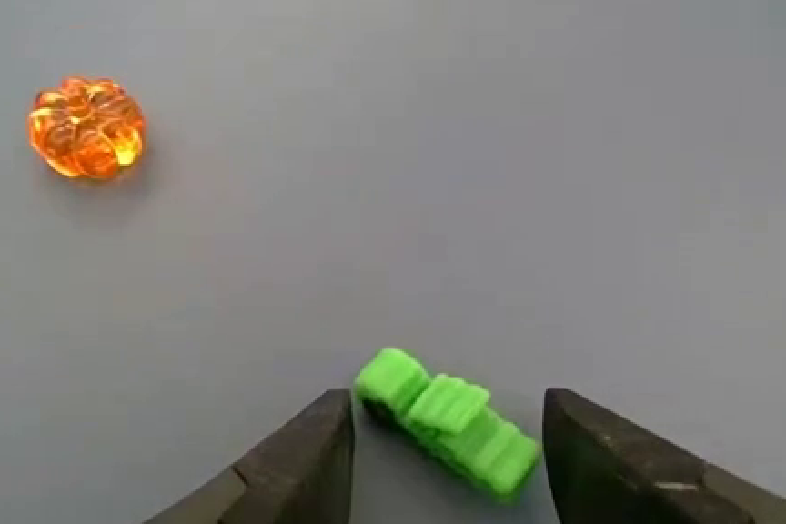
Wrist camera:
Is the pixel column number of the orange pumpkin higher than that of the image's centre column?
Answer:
No.
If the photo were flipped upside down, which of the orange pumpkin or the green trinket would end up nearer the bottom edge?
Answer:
The orange pumpkin.
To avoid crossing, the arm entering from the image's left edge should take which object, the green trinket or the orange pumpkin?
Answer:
The orange pumpkin.
